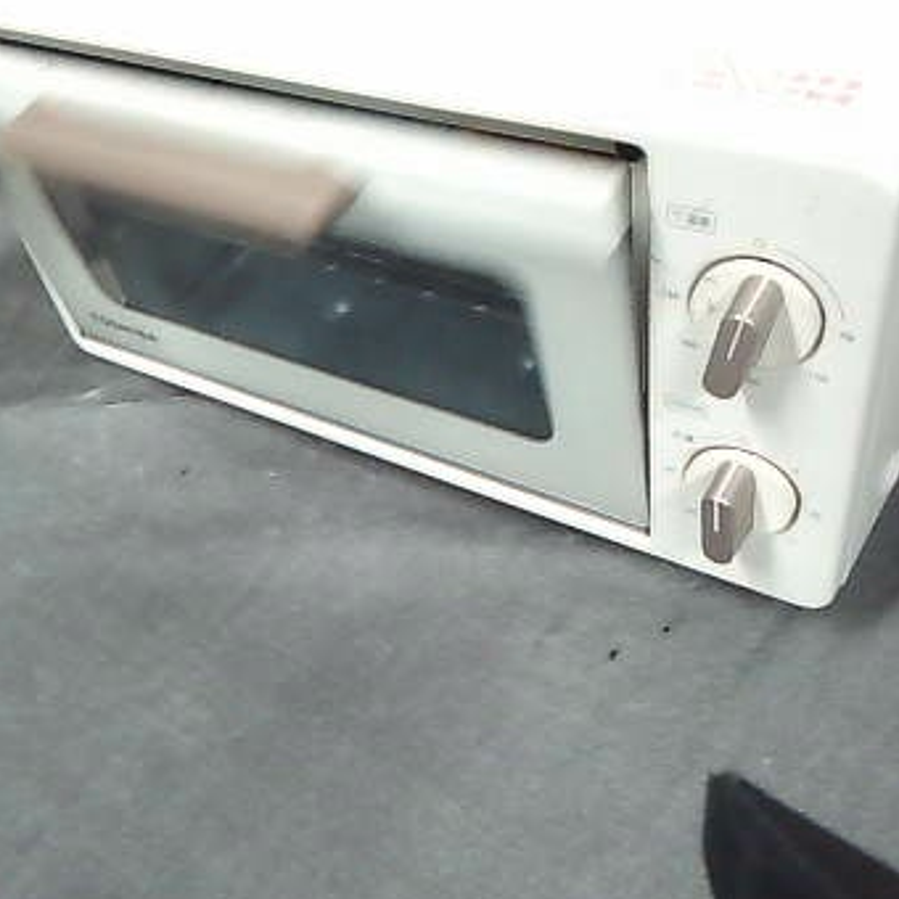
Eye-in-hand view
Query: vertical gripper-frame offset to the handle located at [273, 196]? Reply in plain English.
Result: Nudge it 3.5cm up.
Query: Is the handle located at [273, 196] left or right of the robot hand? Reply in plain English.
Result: That's left.
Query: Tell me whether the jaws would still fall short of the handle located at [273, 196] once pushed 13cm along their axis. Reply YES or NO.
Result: YES.
